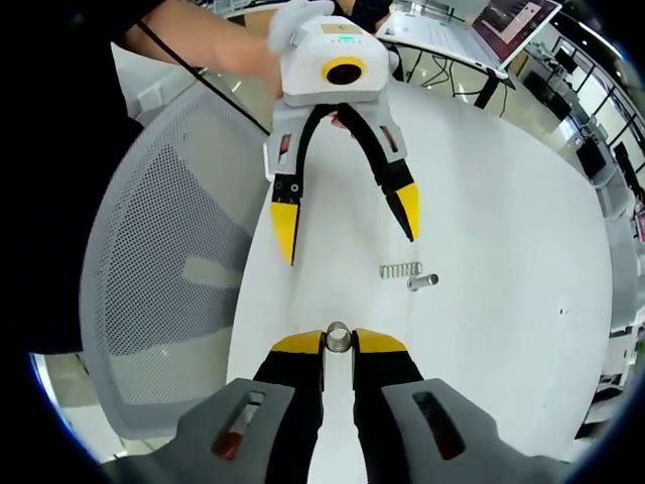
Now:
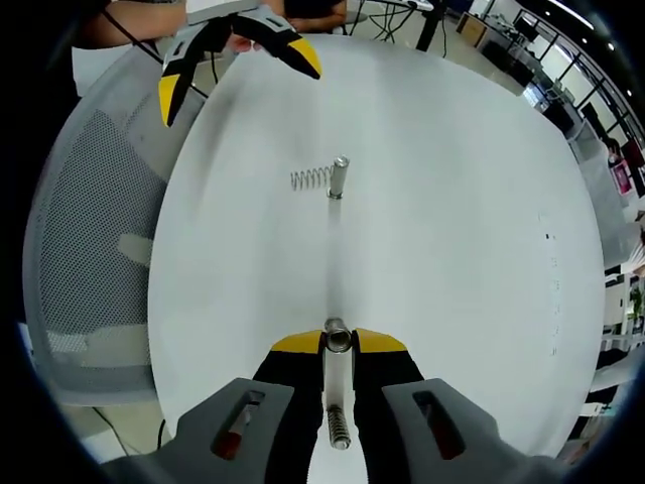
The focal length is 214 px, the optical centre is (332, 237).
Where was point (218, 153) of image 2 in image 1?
[307, 225]
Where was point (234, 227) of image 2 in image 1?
[327, 305]
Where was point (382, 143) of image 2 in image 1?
[452, 236]
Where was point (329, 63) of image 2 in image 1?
[406, 125]
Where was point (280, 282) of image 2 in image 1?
hidden
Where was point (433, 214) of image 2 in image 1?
[479, 303]
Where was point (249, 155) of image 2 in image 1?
[340, 235]
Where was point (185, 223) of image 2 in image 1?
[276, 292]
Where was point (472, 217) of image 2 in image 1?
[505, 303]
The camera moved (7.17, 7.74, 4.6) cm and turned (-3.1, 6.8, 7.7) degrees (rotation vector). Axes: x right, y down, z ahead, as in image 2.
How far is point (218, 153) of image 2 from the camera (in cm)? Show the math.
Same point in image 1: (307, 225)
Lens distortion: too large to triangulate
Depth by eye ~ 21.7 cm
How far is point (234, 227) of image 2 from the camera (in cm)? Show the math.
Same point in image 1: (327, 305)
Lens distortion: too large to triangulate
Depth by eye ~ 19.5 cm
